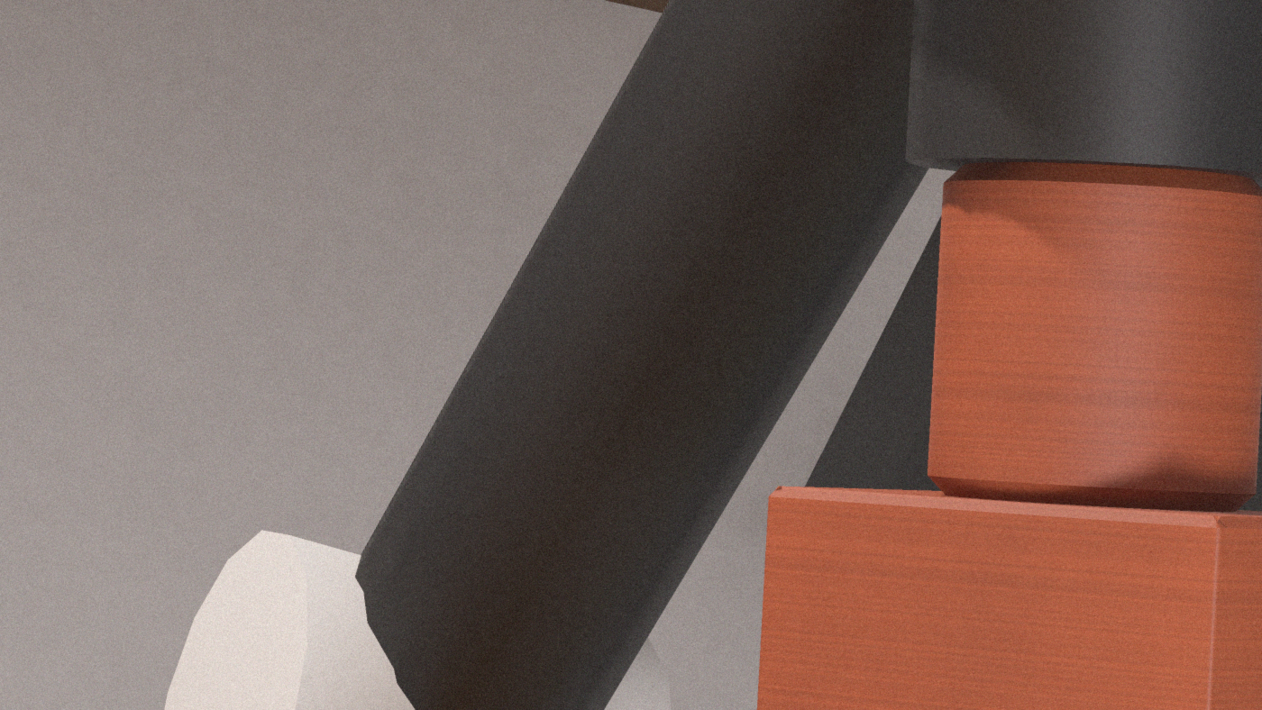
Q1. Is the spot at pixel (662, 533) less than 600 mm away from where the picture was taken? (Y/N)
A1. N.

Q2. nearer the camera? the spot at pixel (1239, 34) or the spot at pixel (389, 592)
A2. The spot at pixel (1239, 34).

Q3. Quick sanity check: the spot at pixel (1041, 503) more than 1000 mm out from the camera? (Y/N)
A3. N.

Q4. Along the camera's viewing axis, how much farther is the spot at pixel (357, 182) than the spot at pixel (928, 632) (millimetres)?
A4. 3167 mm.

Q5. what's the real distance the spot at pixel (389, 592) to the spot at pixel (662, 533)
Give it in millimetres.
A5. 62 mm.

Q6. Checking: how far is the spot at pixel (160, 679) from my camera right now (millimetres)?
A6. 2914 mm.

